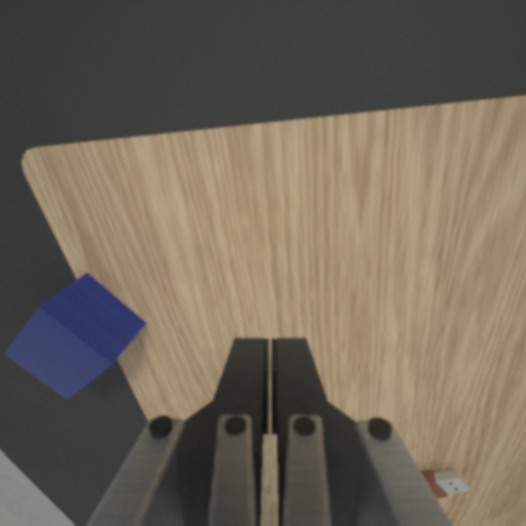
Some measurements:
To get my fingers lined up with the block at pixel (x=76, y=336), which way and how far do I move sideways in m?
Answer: left 0.08
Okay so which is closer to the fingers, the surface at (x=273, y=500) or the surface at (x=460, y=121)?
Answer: surface at (x=460, y=121)
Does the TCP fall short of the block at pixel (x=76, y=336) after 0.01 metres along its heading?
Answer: yes
